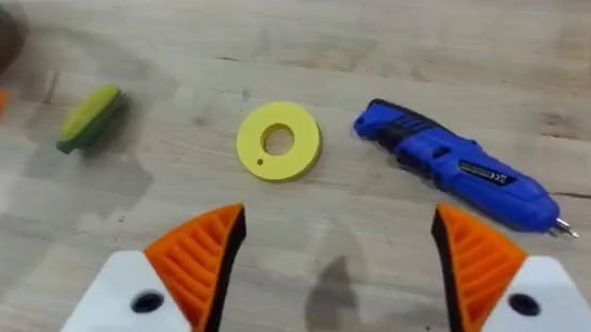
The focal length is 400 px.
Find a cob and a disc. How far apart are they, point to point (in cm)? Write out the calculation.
Cob: at (90, 118), depth ≈ 44.3 cm
Disc: at (279, 140), depth ≈ 44.1 cm
Gap in the image plane ≈ 21.2 cm
Depth gap = 44.3 − 44.1 = 0.2 cm
Total distance = √(gap in the image plane² + depth gap²) = √(21.2² + 0.2²) = 21.2 cm
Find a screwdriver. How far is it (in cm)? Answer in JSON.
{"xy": [463, 169], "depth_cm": 36.9}
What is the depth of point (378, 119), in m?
0.40
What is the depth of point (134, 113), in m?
0.47
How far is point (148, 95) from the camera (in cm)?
47.8
